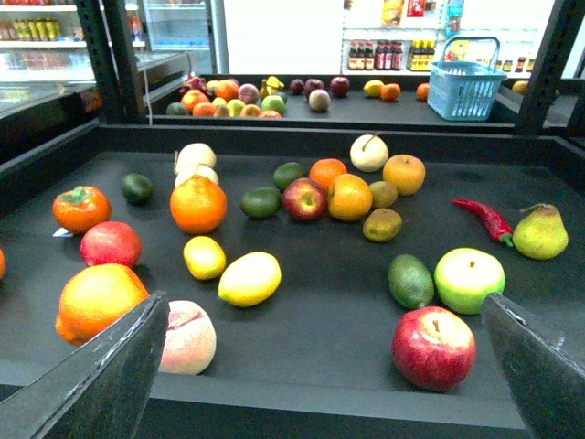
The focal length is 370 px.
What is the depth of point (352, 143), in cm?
92.5
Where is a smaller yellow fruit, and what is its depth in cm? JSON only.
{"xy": [204, 256], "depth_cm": 53.9}
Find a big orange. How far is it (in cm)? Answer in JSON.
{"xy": [96, 300], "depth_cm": 39.4}
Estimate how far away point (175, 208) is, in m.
0.630
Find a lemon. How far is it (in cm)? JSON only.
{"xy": [249, 279], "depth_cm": 48.7}
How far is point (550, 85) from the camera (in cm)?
113.6
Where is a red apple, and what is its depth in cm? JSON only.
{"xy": [434, 347], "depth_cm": 35.7}
